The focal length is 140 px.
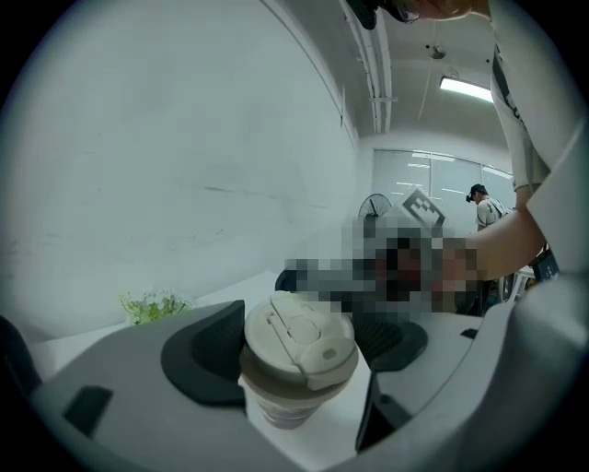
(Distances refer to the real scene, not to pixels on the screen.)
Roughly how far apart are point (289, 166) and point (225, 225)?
1.464ft

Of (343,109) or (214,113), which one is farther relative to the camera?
(343,109)

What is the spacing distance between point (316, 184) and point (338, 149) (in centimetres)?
68.1

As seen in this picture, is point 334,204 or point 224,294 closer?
point 224,294

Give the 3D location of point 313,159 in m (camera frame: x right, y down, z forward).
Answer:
(0.121, -0.498, 0.869)

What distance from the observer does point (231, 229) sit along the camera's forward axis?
1.465 ft

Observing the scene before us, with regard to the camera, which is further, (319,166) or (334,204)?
(334,204)

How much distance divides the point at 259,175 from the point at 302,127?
0.471 meters

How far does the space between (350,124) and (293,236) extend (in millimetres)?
1926

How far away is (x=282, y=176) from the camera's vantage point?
637 mm

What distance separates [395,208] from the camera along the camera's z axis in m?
0.126

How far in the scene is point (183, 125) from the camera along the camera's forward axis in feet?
0.813

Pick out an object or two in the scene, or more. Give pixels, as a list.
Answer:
- ceiling strip light (465,89)

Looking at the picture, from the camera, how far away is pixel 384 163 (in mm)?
2140

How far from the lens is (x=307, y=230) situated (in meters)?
0.952

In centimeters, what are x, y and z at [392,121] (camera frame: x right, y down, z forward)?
(185.0, -214.8, 188.6)

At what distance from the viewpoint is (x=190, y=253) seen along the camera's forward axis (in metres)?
0.333

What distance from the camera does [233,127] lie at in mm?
374
